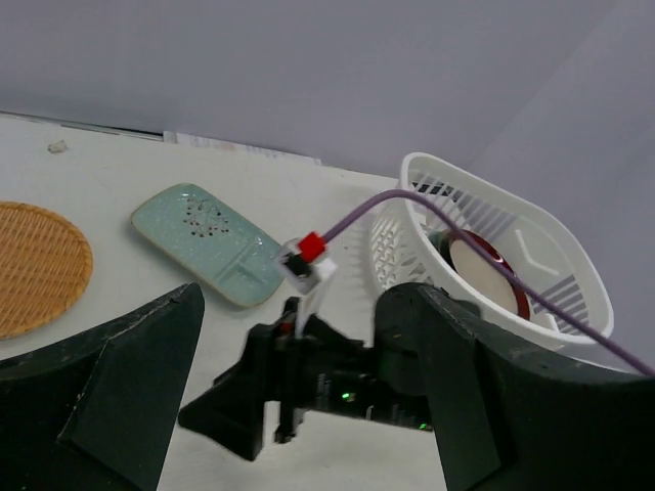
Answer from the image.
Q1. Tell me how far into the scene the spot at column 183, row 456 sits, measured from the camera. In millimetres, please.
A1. Around 402 mm.

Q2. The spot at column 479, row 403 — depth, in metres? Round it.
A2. Looks like 0.08 m.

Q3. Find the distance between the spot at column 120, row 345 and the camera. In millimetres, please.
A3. Approximately 91 mm.

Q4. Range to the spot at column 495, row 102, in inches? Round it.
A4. It's about 35 in away.

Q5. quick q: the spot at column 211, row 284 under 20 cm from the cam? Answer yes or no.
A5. no

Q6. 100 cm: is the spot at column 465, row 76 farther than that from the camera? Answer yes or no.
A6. no

